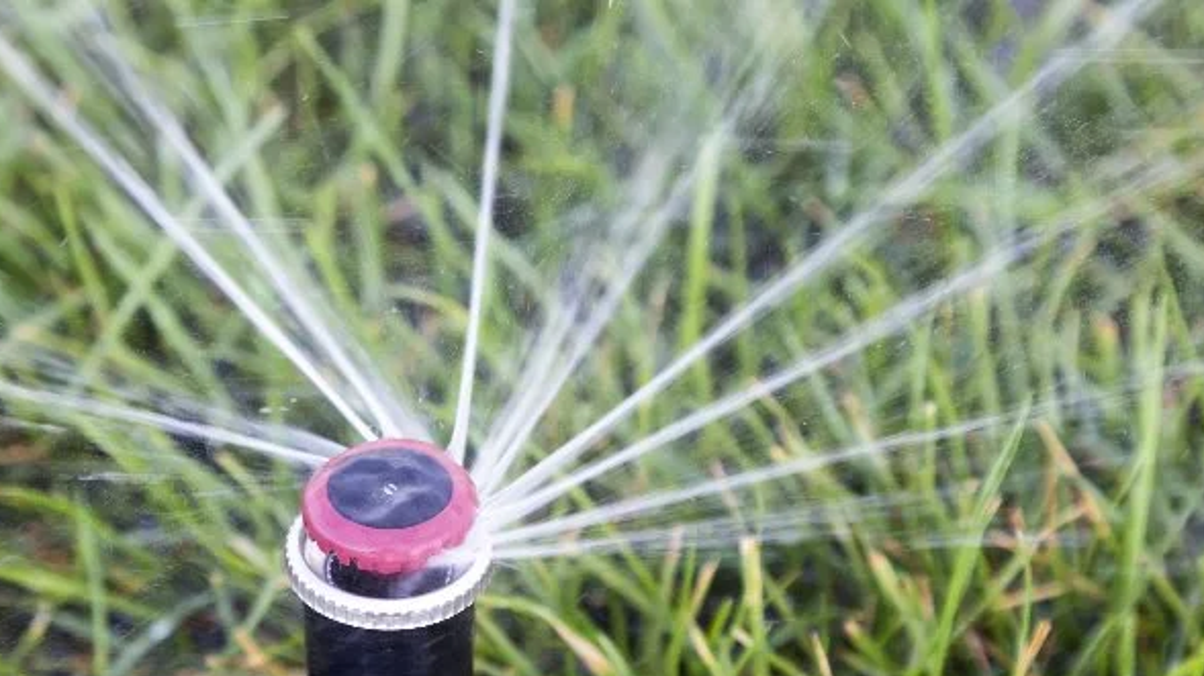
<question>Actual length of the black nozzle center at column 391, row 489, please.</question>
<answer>about 1.5 centimeters</answer>
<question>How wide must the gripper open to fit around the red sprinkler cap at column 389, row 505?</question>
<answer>about 2.1 centimeters</answer>
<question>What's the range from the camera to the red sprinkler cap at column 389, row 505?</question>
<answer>about 35.5 centimeters</answer>
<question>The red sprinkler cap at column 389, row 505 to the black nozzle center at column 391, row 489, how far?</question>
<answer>about 0.3 centimeters</answer>
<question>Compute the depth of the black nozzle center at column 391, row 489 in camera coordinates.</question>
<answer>about 35.7 centimeters</answer>
